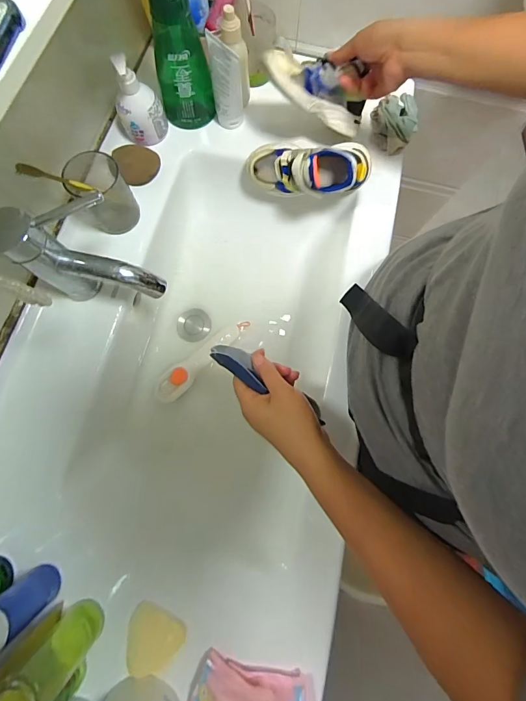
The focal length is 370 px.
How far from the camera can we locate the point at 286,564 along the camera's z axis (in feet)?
1.65

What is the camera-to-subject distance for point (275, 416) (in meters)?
0.40

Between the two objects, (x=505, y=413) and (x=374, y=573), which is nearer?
(x=505, y=413)

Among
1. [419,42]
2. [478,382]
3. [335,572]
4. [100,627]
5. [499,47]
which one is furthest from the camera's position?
[335,572]

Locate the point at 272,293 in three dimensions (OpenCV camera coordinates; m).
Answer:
(0.016, -0.117, 0.647)

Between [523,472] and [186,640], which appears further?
[186,640]

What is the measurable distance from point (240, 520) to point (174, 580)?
9.5cm

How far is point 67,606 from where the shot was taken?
18.96 inches

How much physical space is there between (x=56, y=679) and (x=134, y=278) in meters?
0.37

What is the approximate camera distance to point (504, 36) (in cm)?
29.3

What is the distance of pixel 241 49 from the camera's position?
44.2cm

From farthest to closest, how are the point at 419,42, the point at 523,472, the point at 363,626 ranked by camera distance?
1. the point at 363,626
2. the point at 419,42
3. the point at 523,472

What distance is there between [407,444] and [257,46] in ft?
1.97

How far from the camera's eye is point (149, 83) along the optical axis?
575mm

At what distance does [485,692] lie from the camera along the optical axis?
0.30 metres

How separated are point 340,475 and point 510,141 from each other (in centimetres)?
70.5

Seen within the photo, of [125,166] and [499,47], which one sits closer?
[499,47]

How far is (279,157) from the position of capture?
497mm

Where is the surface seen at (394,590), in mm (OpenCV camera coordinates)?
(104, 177, 337)

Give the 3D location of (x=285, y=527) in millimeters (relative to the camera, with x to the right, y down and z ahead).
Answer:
(29, 211, 538)

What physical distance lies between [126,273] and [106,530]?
0.994 ft

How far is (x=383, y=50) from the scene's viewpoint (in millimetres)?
358

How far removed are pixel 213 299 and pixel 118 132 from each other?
0.31m
